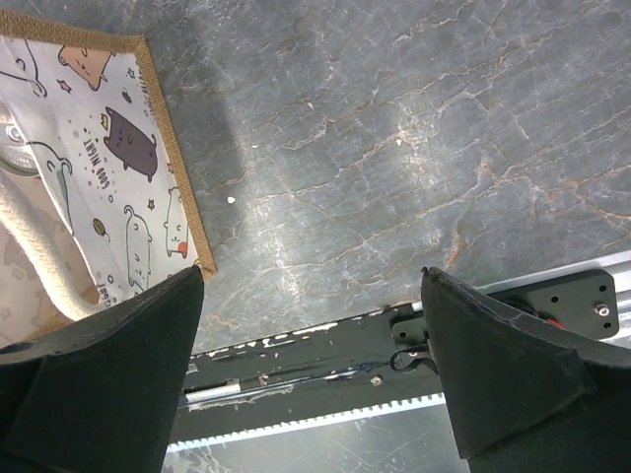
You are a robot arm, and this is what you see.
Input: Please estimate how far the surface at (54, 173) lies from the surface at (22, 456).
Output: about 0.19 m
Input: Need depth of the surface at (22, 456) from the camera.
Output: about 0.06 m
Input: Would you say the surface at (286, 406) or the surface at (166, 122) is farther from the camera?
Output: the surface at (286, 406)
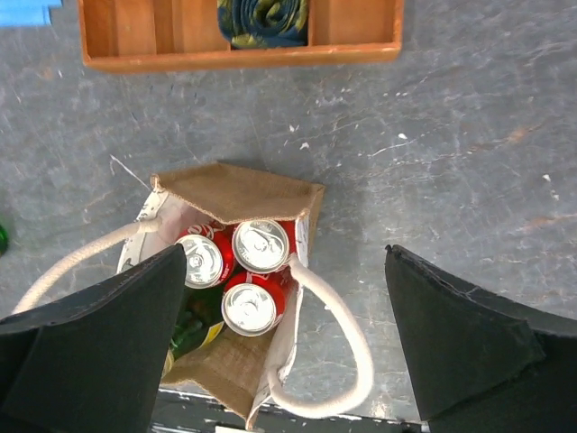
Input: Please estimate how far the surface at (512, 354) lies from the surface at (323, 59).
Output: about 0.37 m
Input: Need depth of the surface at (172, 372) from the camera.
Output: about 0.34 m
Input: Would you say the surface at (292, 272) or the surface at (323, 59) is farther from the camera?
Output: the surface at (323, 59)
